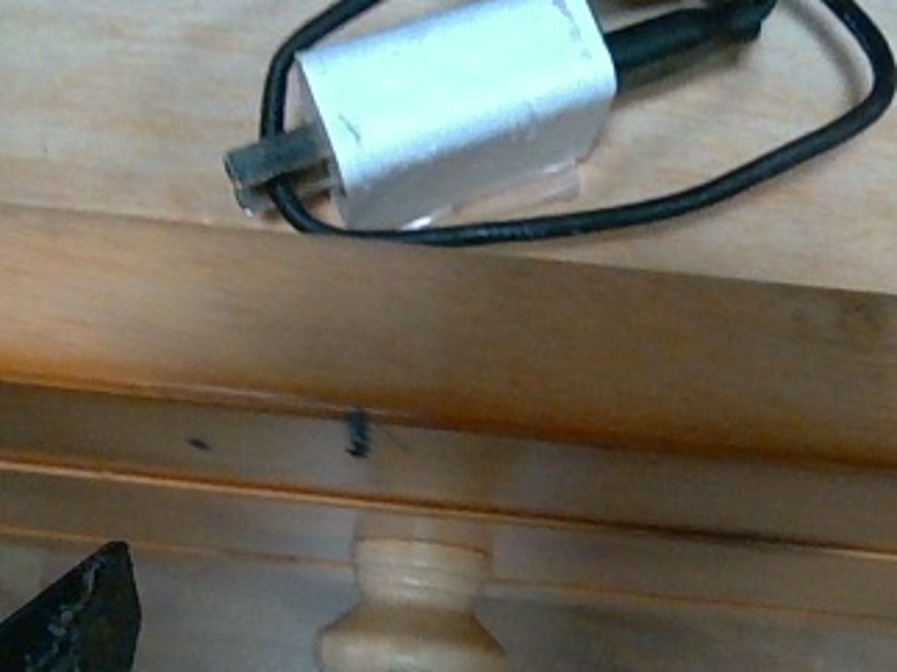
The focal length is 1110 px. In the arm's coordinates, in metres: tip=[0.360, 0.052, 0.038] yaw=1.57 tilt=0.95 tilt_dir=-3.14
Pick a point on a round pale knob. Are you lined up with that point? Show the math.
Round pale knob: at (412, 651)
Going straight down, the gripper lands at: (569, 569)
Offset right in the picture ≈ -0.016 m
Offset up in the picture ≈ -0.004 m
Picture right, in the arm's axes = (cos(yaw), sin(yaw)) = (cos(1.57), sin(1.57)) = (0.001, 1.000)
Picture up, in the arm's axes = (-sin(yaw), cos(yaw)) = (-1.000, 0.001)
Move = offset right × picture right + offset up × picture up = -0.016 × (0.001, 1.000) + (-0.004) × (-1.000, 0.001) = (0.004, -0.016) m
Goal = tip + move = (0.360, 0.052) + (0.004, -0.016) = (0.364, 0.036) m
Distance to move = √(0.004² + (-0.016)²) = 0.016 m
Lined up (within 0.02 m)? 0.016 < 0.02, so yes
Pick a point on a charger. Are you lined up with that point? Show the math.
Charger: at (440, 123)
Going straight down, the gripper lands at: (569, 569)
Offset right in the picture ≈ -0.015 m
Offset up in the picture ≈ 0.075 m
Picture right, in the arm's axes = (cos(yaw), sin(yaw)) = (cos(1.57), sin(1.57)) = (0.001, 1.000)
Picture up, in the arm's axes = (-sin(yaw), cos(yaw)) = (-1.000, 0.001)
Move = offset right × picture right + offset up × picture up = -0.015 × (0.001, 1.000) + 0.075 × (-1.000, 0.001) = (-0.075, -0.015) m
Goal = tip + move = (0.360, 0.052) + (-0.075, -0.015) = (0.285, 0.037) m
Distance to move = √((-0.075)² + (-0.015)²) = 0.076 m
Lined up (within 0.02 m)? 0.076 ≥ 0.02, so no
